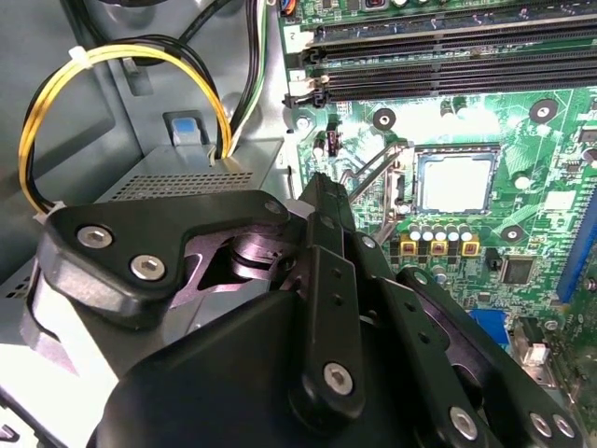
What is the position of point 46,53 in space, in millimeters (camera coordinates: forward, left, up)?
(175, 121, 81)

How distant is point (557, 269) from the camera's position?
0.23 meters

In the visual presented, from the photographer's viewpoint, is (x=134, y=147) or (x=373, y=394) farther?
(x=134, y=147)

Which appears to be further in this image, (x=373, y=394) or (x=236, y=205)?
(x=236, y=205)

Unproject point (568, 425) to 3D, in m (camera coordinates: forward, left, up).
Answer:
(0.082, -0.061, -0.046)

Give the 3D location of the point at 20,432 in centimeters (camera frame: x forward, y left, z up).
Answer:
(14.4, 10.9, -8.3)

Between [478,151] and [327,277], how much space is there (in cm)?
14.4

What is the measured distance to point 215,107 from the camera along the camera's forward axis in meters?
0.17

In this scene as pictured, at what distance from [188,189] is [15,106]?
0.08m

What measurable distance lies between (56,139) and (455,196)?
211 millimetres

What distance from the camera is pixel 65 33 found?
18.8 cm

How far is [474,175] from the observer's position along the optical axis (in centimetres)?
19.8

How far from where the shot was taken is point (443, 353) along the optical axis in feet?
0.27

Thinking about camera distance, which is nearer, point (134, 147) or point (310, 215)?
point (310, 215)

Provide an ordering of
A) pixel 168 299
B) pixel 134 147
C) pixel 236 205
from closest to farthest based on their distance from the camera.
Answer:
pixel 168 299 → pixel 236 205 → pixel 134 147

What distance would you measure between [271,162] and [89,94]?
0.11 meters

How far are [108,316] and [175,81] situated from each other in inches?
7.08

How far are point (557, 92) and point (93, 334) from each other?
20.8cm

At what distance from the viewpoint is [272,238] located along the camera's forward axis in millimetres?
111

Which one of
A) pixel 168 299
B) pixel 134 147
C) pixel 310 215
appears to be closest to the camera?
pixel 168 299

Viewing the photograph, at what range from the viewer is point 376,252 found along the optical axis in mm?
125

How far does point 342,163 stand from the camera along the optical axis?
215 millimetres

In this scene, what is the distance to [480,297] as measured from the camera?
0.25m
